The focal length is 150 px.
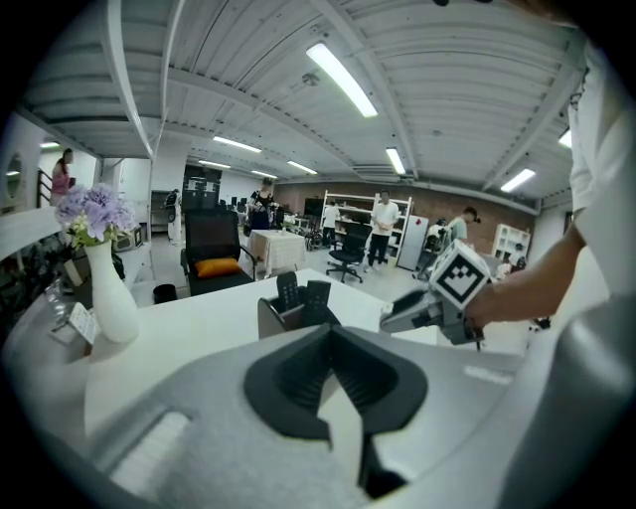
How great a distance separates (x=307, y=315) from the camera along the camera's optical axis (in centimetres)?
26.6

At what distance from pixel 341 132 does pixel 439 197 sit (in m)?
3.303

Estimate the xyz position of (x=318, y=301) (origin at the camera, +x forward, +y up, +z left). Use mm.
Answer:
(260, -88, 12)

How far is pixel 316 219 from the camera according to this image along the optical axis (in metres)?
5.357

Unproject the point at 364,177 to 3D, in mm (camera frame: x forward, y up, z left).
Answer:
(4363, 2361, -1231)

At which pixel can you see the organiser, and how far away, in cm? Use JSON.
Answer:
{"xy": [299, 308], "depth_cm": 26.1}

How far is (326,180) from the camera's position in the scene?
511.6cm

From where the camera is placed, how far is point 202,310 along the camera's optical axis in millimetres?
317

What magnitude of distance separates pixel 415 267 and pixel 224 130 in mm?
6143

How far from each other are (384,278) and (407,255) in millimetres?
1469

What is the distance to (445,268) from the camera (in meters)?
0.176

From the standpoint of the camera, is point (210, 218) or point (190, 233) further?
point (210, 218)

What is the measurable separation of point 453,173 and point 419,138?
1.805m

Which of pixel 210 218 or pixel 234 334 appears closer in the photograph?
pixel 234 334

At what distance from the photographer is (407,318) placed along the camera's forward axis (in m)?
0.228

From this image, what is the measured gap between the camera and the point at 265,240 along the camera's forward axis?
191.2 cm

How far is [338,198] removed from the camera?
5086 mm

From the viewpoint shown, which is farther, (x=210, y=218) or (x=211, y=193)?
(x=211, y=193)
